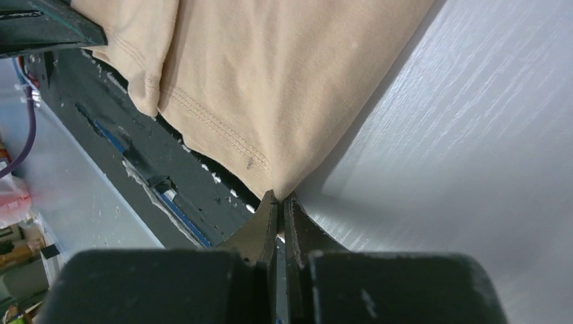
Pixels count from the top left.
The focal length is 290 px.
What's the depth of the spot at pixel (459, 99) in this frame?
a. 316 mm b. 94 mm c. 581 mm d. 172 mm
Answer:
b
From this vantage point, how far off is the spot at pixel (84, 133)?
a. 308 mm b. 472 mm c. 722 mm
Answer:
a
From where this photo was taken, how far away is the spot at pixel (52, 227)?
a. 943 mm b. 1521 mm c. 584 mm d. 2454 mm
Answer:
c
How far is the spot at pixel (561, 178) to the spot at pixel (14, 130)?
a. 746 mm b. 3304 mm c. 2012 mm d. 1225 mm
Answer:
a
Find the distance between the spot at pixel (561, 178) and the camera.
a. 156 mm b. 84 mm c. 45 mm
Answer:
b
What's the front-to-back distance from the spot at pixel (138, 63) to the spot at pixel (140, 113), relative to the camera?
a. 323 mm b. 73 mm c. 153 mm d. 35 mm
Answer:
d
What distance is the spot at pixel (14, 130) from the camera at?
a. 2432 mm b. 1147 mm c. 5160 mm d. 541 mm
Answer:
d
